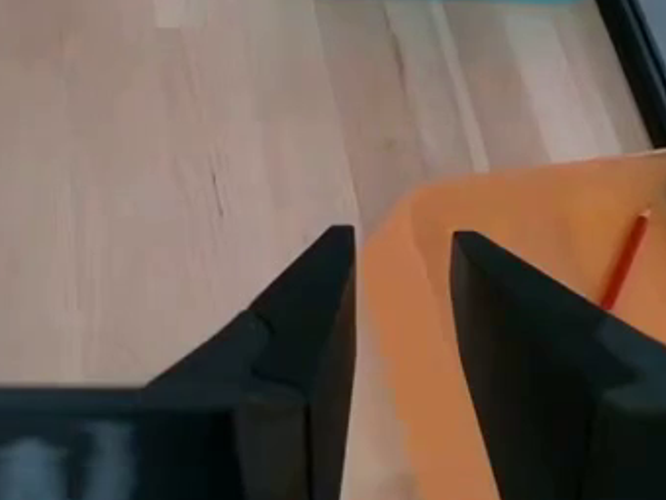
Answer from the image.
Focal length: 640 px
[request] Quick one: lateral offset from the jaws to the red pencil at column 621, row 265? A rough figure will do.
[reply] 17 centimeters right
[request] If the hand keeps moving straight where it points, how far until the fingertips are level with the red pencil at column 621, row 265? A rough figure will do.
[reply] 25 centimeters
